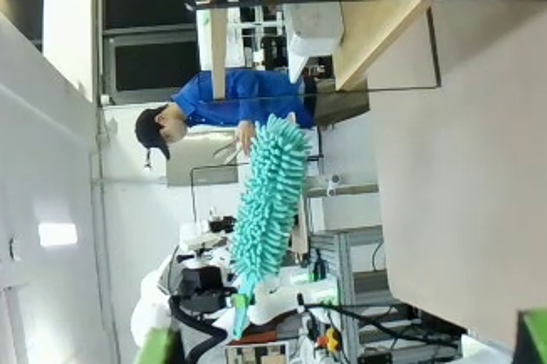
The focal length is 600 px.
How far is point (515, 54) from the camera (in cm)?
65.9
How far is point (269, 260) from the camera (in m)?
0.95
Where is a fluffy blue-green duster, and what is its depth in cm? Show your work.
Pixel: (277, 155)
Opposite edges: (237, 222), (288, 233)
Apparent size = √((288 − 237)² + (233 − 222)²) = 52 px
Physical size ≈ 8.5 cm
Depth = focal length × physical size / apparent size = 600 × 8.5 / 52 = 98.1 cm
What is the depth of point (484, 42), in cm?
73.3
